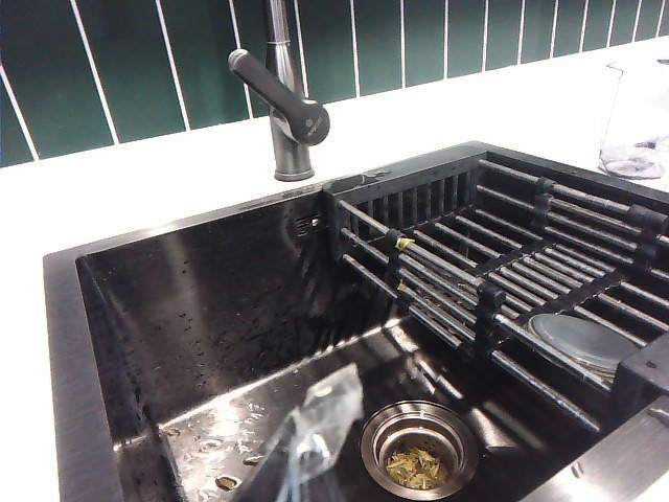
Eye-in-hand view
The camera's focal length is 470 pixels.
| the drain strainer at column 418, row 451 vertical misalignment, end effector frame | down: 30.9 cm |
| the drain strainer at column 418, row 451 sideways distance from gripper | right: 7.9 cm |
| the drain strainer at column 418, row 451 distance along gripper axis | 24.3 cm |
